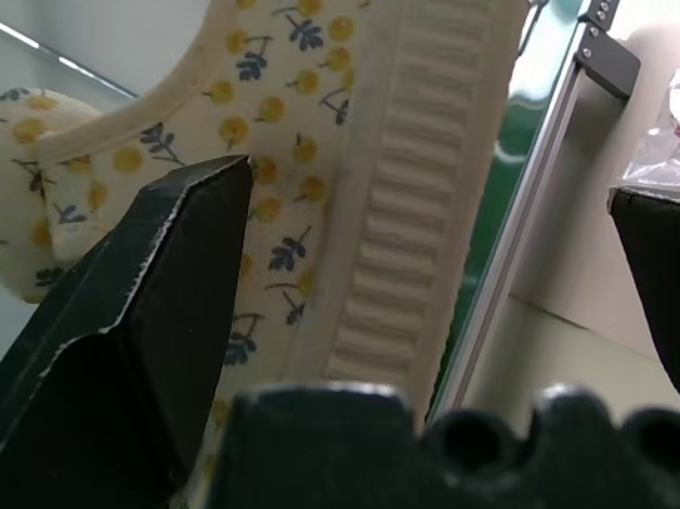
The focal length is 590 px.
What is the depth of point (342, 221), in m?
0.10
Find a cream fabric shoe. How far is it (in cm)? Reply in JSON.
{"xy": [346, 64], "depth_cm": 11.4}
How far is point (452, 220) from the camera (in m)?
0.10
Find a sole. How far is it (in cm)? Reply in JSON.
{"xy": [449, 9], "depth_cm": 10.4}
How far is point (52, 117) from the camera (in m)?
0.14
